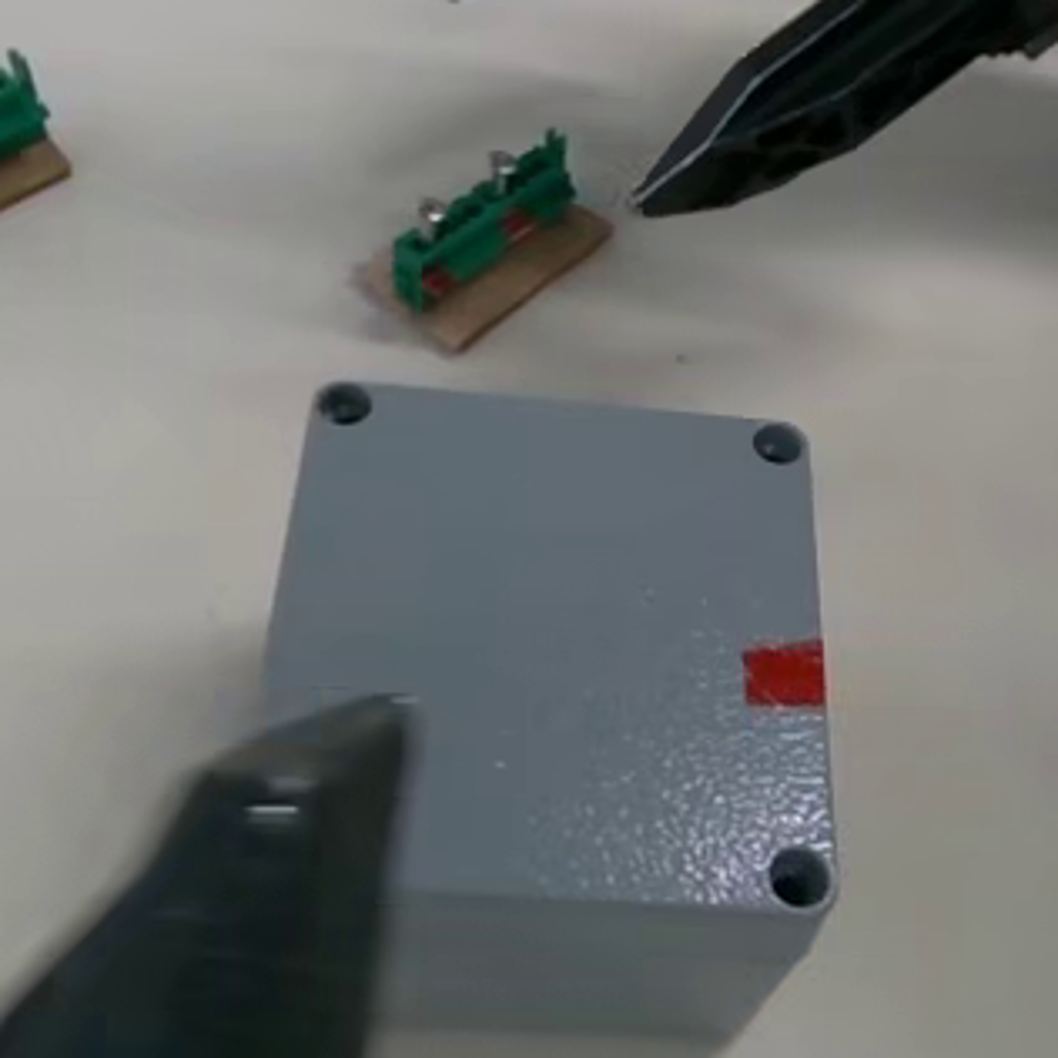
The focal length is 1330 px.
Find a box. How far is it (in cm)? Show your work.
Location: (580, 584)
Edges: (268, 699), (826, 722)
Span in the image = √((826 − 268)² + (722 − 699)²) = 558 px
True span ≈ 7.0 cm
Distance from the camera = focal length × true span / span in the image = 1330 × 7.0 / 558 = 16.7 cm
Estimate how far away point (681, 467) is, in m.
0.186
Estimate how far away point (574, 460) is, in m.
0.185
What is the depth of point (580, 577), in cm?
17.6
